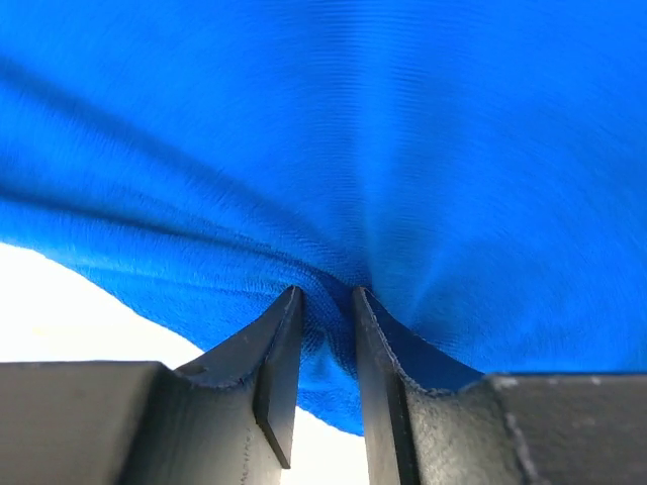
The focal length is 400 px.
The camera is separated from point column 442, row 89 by 121 mm.
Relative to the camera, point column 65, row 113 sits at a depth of 137 mm.
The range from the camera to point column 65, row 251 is 152 mm.
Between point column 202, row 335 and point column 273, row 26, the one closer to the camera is point column 273, row 26.
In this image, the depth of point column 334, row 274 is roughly 149 mm.
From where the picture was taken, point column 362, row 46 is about 117 mm away.
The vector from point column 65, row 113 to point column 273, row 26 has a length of 80 mm.
